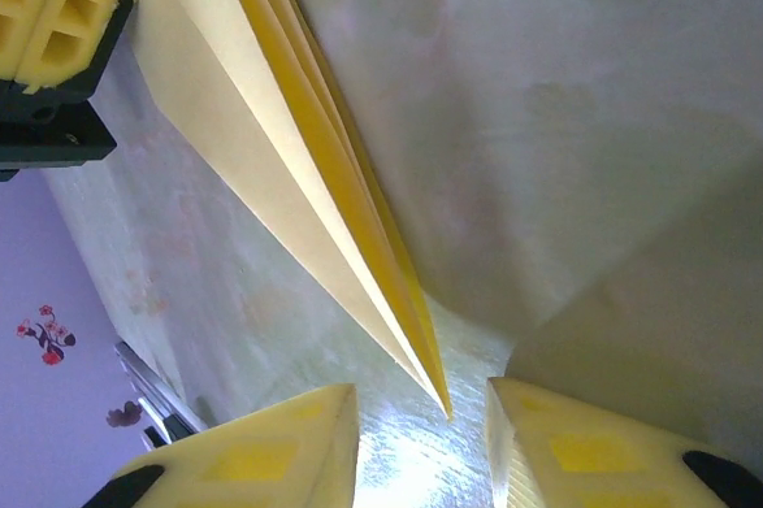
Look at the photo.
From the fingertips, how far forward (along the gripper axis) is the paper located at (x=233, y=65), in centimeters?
4.6 centimeters in the pointing direction.

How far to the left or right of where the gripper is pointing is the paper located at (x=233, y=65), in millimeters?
Probably 42 millimeters left.

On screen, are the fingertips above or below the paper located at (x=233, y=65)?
In the picture, the fingertips are below the paper located at (x=233, y=65).

